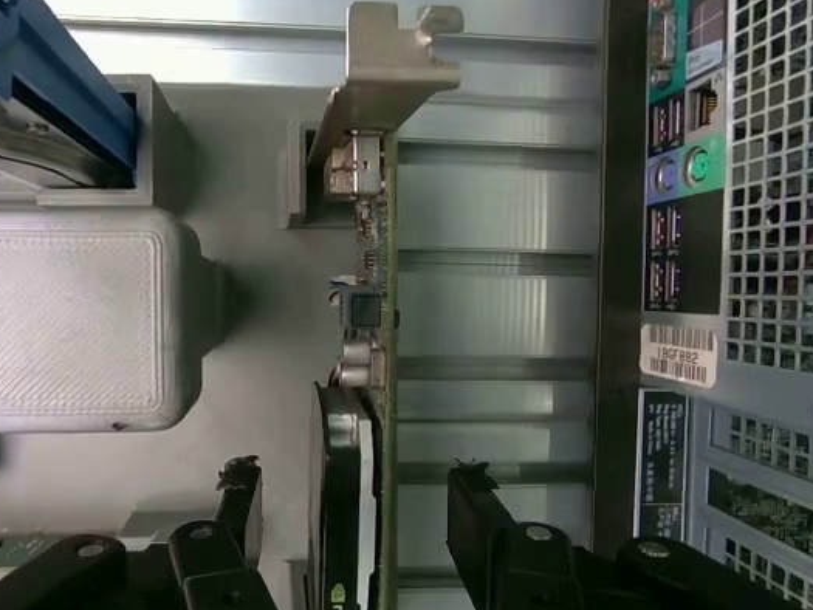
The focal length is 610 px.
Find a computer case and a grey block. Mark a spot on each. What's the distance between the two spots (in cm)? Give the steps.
Computer case: at (758, 154), depth ≈ 16.3 cm
Grey block: at (76, 316), depth ≈ 7.6 cm
Difference in the image plane ≈ 15.4 cm
Depth difference = 16.3 - 7.6 = 8.7 cm
Total distance = sqrt(difference in the image plane^2 + depth difference^2) = sqrt(15.4^2 + 8.7^2) = 17.7 cm
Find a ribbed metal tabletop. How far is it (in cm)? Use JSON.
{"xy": [494, 293], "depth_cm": 22.7}
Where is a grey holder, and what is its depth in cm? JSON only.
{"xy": [246, 231], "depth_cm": 21.9}
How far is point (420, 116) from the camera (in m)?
0.22
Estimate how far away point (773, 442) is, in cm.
18.1
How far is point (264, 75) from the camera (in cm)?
22.1
